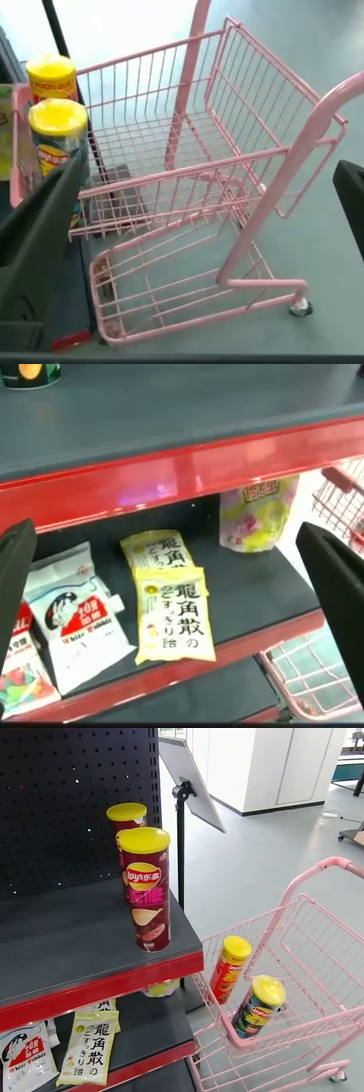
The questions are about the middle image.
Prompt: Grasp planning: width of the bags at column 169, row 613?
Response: 4.9 inches

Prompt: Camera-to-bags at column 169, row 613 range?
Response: 23.8 inches

